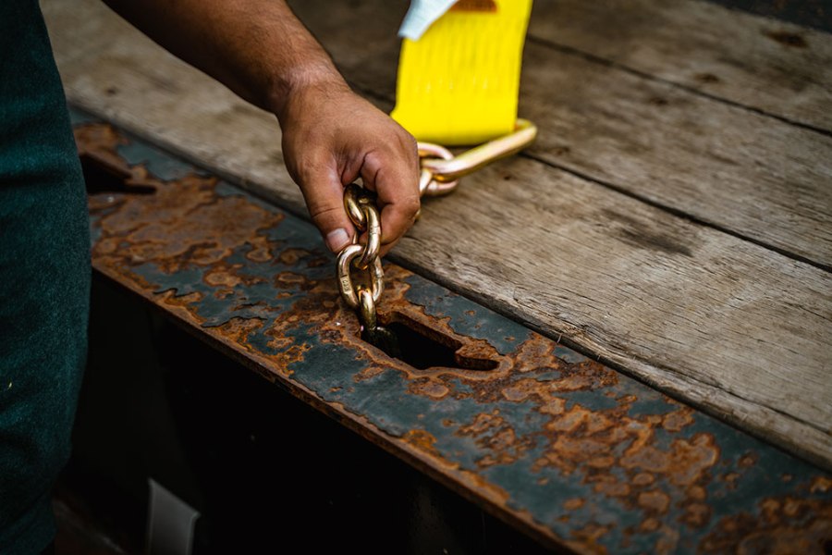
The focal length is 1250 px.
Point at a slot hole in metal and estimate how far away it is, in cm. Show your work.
Position in the image: (429, 346)
Opposite edges: (379, 322), (493, 369)
Span in pixels = √((493 - 379)² + (369 - 322)²) = 123 px
Actual span ≈ 9.5 cm
Distance from the camera = focal length · actual span / span in pixels = 1250 · 9.5 / 123 = 96.5 cm
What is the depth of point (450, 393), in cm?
88.0
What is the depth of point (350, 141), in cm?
94.6
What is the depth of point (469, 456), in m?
0.835
